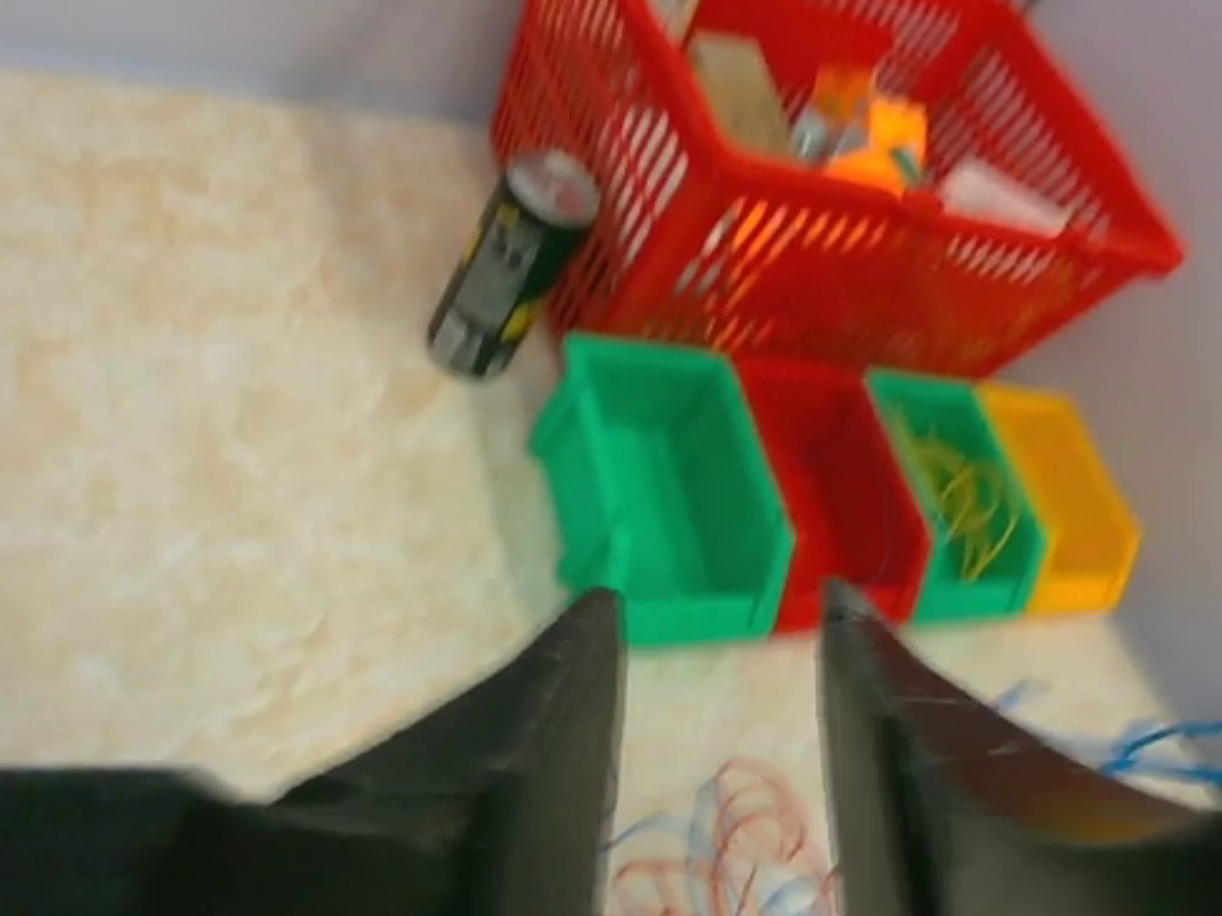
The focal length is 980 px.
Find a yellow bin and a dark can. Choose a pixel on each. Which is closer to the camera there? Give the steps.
Yellow bin: at (1080, 505), depth: about 83.0 cm
Dark can: at (538, 217), depth: about 53.1 cm
Depths: 53.1 < 83.0
Closer: dark can
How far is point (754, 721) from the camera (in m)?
0.600
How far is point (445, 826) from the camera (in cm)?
6.6
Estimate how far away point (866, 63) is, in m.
0.844
